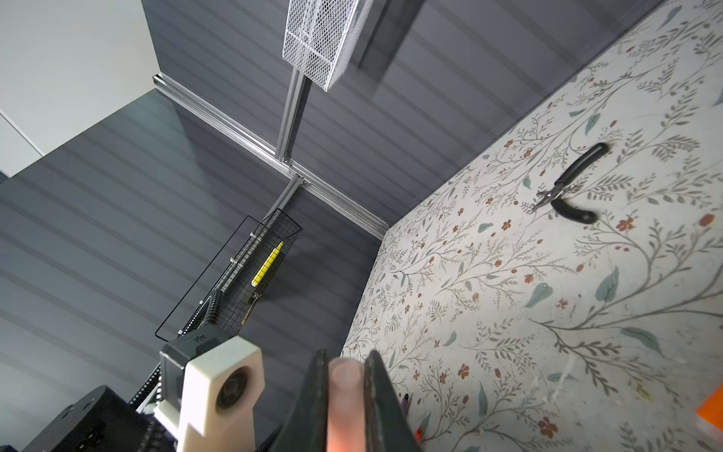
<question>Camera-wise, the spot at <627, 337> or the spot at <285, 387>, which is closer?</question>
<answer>That would be the spot at <627, 337>.</answer>
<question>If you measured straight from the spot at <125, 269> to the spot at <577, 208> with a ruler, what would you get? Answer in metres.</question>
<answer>I'd say 0.895 m.</answer>
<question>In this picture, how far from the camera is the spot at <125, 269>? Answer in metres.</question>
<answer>That's 0.636 m.</answer>
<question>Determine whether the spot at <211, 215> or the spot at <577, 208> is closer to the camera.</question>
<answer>It's the spot at <577, 208>.</answer>
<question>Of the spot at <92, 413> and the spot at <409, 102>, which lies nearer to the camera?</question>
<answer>The spot at <92, 413> is in front.</answer>
